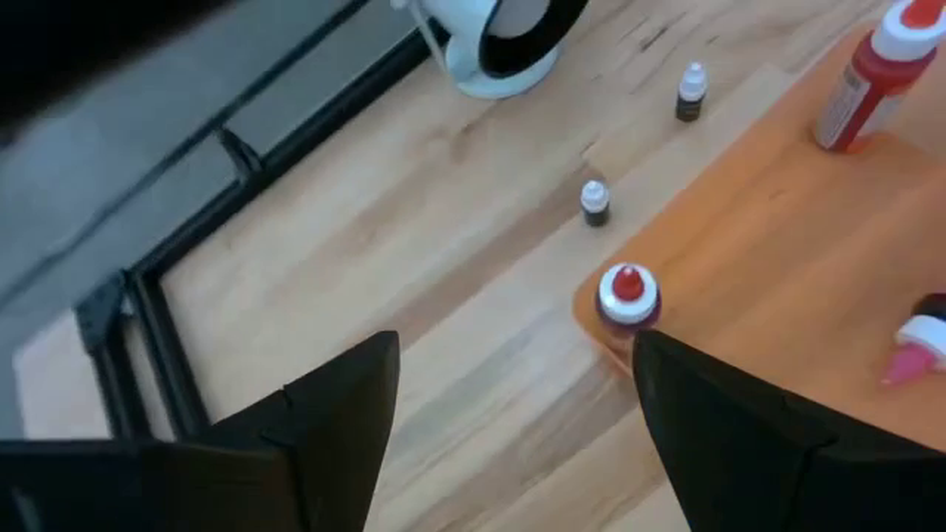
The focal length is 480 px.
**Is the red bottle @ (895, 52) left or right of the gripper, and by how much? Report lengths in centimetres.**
Probably 20.5 centimeters right.

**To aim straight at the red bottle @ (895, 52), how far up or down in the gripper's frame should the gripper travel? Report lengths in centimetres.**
The red bottle @ (895, 52) is 7.8 centimeters up.

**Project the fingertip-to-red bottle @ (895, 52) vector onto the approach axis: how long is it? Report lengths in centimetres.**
Estimated 17.3 centimeters.

